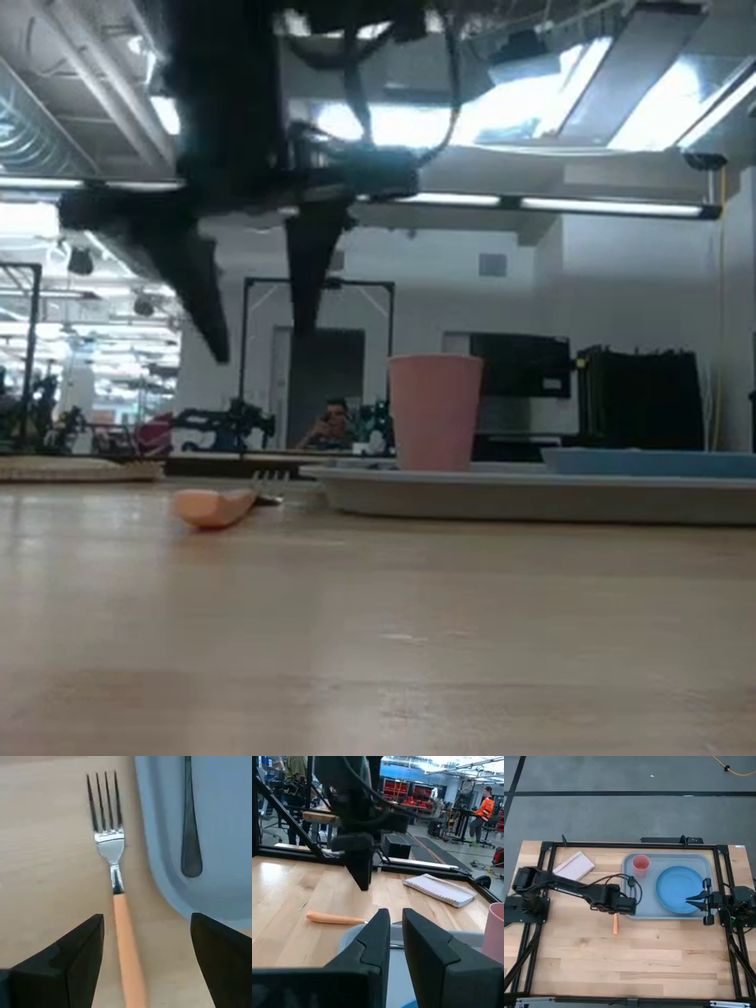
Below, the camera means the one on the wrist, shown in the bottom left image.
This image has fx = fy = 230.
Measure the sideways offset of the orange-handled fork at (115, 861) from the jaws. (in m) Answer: Left 0.016m.
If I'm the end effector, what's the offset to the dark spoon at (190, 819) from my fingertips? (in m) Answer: Right 0.039m / up 0.043m / forward 0.077m.
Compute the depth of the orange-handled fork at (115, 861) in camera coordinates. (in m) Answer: 0.166m.
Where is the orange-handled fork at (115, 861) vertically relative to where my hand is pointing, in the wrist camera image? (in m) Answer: Up 0.014m.
